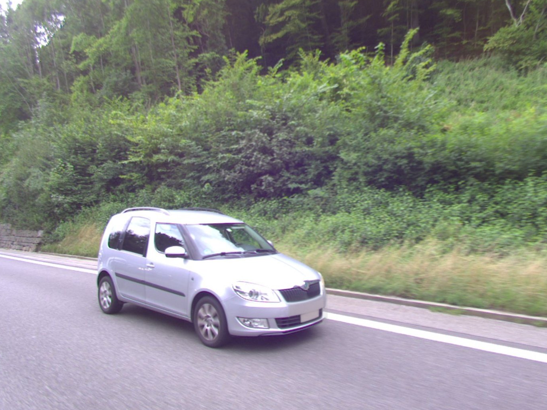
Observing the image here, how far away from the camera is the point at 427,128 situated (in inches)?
496

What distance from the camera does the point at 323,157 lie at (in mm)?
12926

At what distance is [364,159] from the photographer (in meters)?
11.8

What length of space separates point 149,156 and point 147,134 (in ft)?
3.75

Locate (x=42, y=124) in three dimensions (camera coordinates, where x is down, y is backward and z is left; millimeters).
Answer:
(-5203, -27399, 15318)

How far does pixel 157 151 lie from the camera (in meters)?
19.2

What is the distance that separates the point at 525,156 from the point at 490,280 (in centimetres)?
457

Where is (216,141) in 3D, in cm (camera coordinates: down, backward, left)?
(-233, -1515, 212)

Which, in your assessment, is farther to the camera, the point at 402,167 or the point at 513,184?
the point at 402,167

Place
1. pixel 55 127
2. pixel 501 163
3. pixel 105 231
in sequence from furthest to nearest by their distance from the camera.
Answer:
pixel 55 127 > pixel 501 163 > pixel 105 231

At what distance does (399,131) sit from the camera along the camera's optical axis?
37.7 ft

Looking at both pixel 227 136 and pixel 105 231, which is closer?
pixel 105 231

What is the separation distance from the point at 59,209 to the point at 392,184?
51.5 feet

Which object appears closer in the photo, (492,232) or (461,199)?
(492,232)

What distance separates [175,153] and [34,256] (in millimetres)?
7480

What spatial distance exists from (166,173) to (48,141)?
9084mm

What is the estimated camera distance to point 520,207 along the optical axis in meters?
8.82

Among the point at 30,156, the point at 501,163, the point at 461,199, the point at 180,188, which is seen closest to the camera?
the point at 501,163

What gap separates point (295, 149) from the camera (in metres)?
13.7

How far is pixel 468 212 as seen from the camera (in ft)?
31.1

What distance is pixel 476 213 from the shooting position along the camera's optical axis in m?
9.28

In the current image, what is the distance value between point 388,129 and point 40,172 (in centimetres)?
1730

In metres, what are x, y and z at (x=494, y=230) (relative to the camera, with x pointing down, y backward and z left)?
(0.52, -8.13, -4.63)
